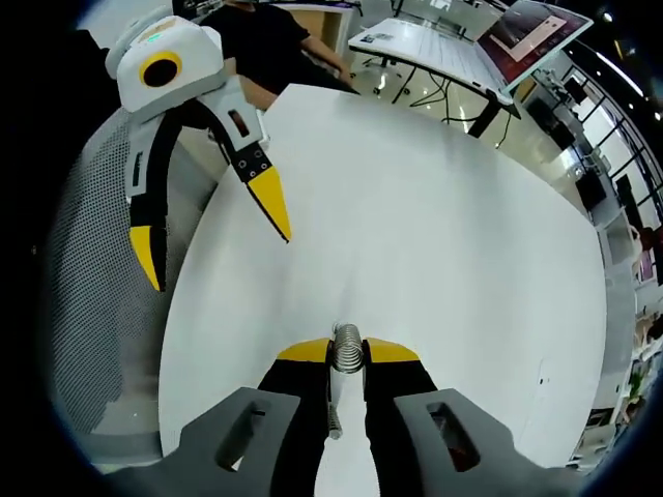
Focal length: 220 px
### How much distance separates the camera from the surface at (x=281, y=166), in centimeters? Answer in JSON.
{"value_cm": 27.4}

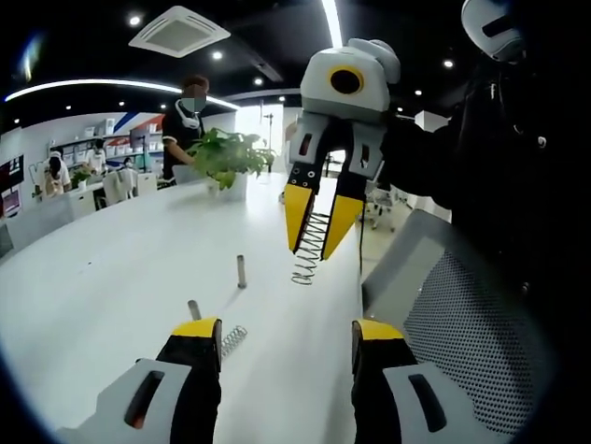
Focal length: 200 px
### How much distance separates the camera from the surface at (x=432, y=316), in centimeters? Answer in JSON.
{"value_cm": 17.0}

